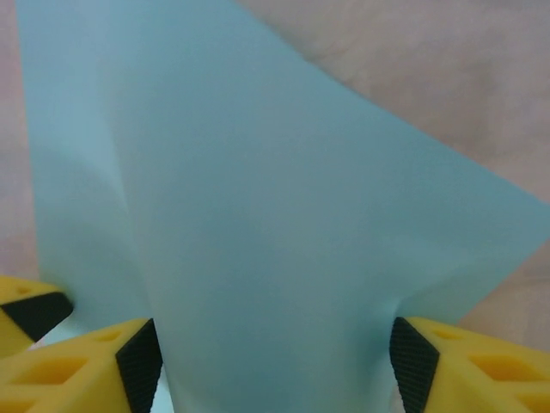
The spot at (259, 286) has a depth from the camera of 4.1 inches.
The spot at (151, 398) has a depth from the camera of 3.4 inches.
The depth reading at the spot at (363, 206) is 3.4 inches.
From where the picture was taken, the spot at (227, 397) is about 4.9 inches away.
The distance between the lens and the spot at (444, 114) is 2.9 inches.
